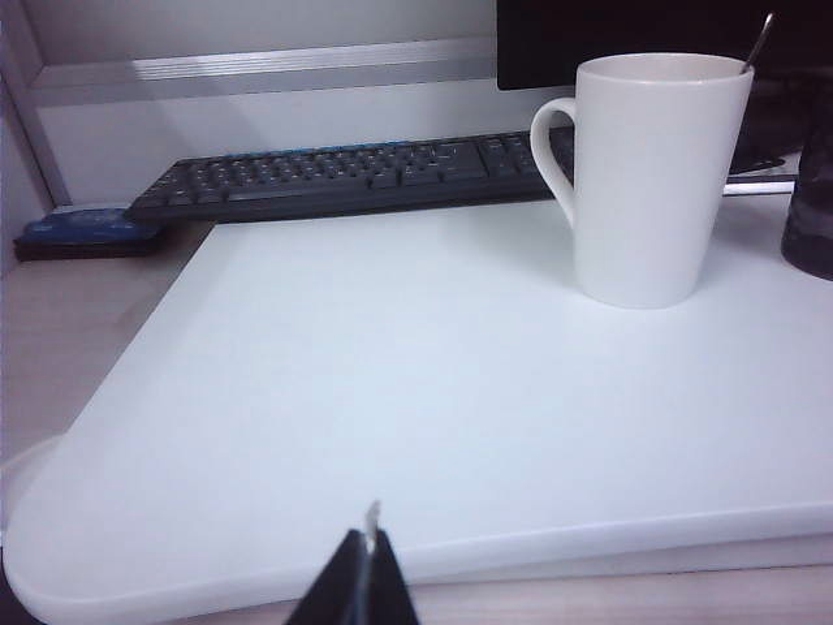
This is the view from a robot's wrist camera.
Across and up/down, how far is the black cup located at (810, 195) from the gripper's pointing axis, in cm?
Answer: right: 23.0, then down: 2.8
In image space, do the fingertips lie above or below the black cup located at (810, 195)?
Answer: below
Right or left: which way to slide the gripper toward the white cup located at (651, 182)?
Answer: right
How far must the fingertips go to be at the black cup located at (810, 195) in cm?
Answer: 35.9
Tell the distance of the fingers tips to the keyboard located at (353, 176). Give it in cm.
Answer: 43.5
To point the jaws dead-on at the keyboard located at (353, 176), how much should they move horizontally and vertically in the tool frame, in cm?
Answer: left: 5.8, then down: 6.1
